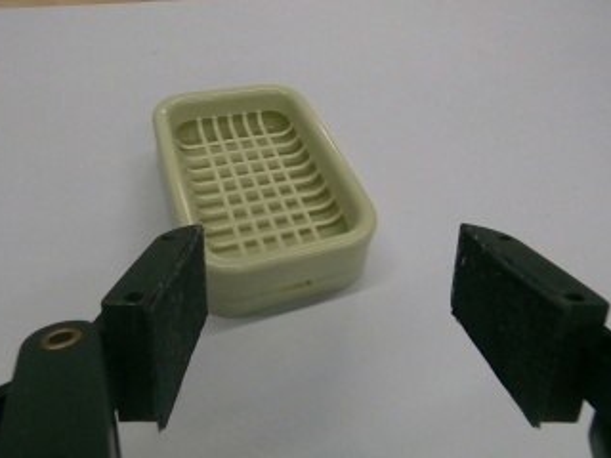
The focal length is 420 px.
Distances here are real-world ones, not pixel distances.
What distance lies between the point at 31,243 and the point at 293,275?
0.125 metres

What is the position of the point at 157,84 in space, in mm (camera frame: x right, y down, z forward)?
(-102, -99, 279)

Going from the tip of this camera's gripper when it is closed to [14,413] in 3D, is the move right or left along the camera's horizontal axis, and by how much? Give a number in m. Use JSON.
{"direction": "left", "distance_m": 0.042}

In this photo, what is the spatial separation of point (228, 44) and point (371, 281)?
0.759ft

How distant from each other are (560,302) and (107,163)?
0.733 ft

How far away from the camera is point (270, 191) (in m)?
0.208

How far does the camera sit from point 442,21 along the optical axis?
39.9cm

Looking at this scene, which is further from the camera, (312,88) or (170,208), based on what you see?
(312,88)

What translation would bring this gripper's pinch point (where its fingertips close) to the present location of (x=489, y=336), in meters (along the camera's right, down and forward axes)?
(0.035, 0.015, -0.024)

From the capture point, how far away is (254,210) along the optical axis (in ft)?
0.653

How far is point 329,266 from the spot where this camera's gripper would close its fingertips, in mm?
64

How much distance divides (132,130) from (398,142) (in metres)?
0.166

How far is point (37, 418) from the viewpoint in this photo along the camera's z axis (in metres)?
0.050

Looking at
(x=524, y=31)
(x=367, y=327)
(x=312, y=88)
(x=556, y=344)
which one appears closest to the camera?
(x=556, y=344)

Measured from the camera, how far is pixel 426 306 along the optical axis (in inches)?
7.62

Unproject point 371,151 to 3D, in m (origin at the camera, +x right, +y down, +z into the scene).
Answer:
(0.041, -0.048, 0.261)

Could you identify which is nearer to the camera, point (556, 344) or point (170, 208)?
point (556, 344)

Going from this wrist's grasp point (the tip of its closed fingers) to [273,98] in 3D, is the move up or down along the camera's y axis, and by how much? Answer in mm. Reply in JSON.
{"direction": "up", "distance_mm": 82}

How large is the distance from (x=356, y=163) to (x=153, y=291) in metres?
0.197

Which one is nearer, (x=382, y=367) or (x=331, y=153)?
(x=382, y=367)

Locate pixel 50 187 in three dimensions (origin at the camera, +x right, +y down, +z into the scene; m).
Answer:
(-0.133, -0.021, 0.210)

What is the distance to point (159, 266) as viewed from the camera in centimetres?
8.0

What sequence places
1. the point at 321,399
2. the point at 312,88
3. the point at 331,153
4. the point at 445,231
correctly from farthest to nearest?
the point at 312,88
the point at 445,231
the point at 331,153
the point at 321,399

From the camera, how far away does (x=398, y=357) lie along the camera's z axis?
0.576 feet

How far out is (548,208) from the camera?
9.79 inches

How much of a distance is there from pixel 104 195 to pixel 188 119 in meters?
0.060

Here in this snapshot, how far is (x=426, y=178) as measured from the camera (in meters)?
0.252
